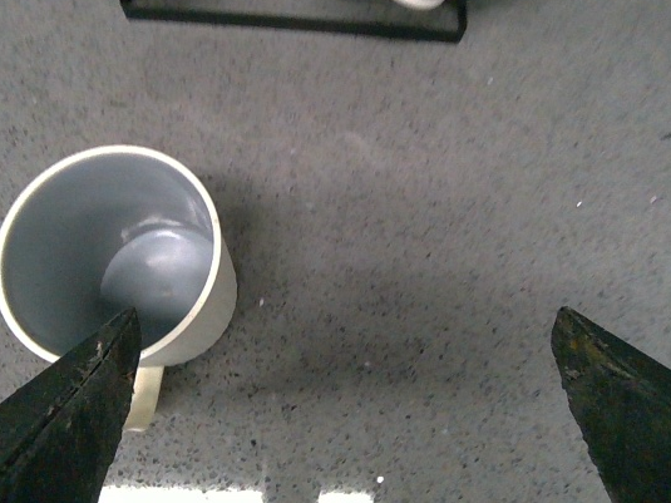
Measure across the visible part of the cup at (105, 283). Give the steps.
Physical size ≈ 8.1 cm
Edge pixels: (44, 358), (194, 176)
Size in pixels = √((194 - 44)² + (358 - 176)²) = 236 px
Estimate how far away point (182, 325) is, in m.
0.171
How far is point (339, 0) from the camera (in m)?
0.332
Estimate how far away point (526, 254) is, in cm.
28.0
